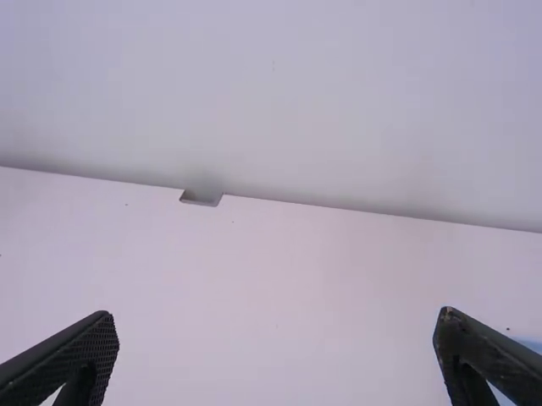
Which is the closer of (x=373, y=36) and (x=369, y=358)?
(x=369, y=358)

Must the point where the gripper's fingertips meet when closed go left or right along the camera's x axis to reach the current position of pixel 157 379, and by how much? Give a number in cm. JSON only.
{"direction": "left", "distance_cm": 11.4}

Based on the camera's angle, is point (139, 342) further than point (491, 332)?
Yes

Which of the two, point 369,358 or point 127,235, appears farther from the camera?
point 127,235

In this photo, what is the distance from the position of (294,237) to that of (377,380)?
20.6 cm

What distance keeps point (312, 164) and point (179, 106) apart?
0.21 m

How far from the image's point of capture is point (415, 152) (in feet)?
1.47

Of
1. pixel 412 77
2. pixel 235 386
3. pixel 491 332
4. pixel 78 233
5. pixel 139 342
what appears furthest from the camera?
pixel 78 233

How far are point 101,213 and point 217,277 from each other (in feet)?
0.76

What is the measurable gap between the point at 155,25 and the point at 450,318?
45.2 centimetres

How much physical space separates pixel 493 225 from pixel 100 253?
570 mm

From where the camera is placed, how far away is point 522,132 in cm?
40.0

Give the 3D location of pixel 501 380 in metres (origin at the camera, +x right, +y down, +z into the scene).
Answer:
(0.047, 0.036, 0.067)

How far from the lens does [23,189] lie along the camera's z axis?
56.0 cm

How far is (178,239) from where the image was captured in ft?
1.53

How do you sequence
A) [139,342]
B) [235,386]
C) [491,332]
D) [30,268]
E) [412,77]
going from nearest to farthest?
1. [491,332]
2. [235,386]
3. [139,342]
4. [412,77]
5. [30,268]

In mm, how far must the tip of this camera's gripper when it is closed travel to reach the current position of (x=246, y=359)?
275

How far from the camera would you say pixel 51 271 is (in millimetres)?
427

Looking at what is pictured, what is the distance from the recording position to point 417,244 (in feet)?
1.49

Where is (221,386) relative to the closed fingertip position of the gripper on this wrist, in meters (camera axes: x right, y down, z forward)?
(-0.050, 0.140, 0.226)

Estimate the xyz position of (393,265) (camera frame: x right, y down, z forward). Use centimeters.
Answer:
(15.7, 7.5, 42.8)

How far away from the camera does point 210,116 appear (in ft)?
1.56

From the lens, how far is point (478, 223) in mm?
498

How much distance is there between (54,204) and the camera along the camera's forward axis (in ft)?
1.73

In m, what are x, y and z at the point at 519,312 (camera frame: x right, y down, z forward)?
(0.281, 0.120, 0.373)

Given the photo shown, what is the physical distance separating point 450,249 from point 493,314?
9.8 cm

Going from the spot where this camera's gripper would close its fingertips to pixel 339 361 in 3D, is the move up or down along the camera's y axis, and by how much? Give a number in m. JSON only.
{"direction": "down", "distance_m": 0.123}
